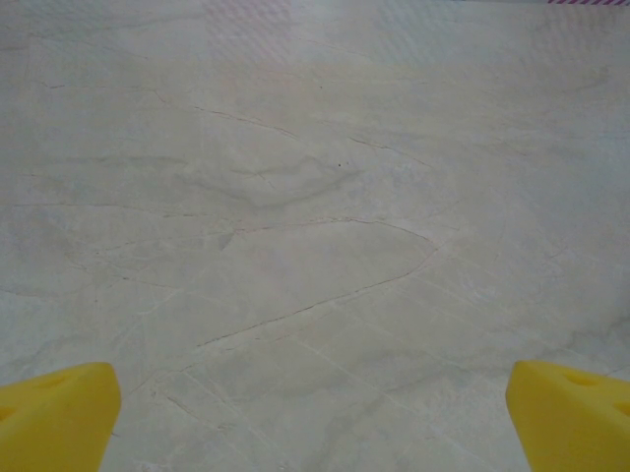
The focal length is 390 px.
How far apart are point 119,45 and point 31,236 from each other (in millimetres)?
183

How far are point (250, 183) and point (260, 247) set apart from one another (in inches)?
1.70

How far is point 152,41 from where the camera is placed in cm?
29.7

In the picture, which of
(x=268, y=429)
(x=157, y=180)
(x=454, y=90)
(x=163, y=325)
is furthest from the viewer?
(x=454, y=90)

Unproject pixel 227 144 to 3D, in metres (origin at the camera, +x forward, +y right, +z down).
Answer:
(0.228, -0.048, -0.055)

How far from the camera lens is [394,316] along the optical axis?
0.17m

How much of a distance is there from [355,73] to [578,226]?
176 millimetres

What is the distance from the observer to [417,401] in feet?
0.47

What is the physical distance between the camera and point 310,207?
0.20m

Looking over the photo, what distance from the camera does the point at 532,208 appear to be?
0.21 meters

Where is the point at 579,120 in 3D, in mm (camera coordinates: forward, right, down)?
(259, 183, -79)

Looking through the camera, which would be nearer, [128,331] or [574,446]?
[574,446]

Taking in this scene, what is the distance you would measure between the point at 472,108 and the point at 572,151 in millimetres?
67

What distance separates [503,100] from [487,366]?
0.20 metres

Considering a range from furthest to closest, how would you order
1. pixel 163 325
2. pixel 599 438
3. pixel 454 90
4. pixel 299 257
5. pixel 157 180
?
pixel 454 90 → pixel 157 180 → pixel 299 257 → pixel 163 325 → pixel 599 438

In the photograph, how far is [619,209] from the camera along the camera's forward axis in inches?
8.24

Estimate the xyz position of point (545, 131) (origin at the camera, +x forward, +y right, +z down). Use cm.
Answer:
(24.9, 15.4, -6.9)

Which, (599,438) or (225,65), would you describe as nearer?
(599,438)

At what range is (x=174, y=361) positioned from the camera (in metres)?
0.15

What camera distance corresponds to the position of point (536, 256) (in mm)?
188

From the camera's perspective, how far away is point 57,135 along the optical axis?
0.23 meters
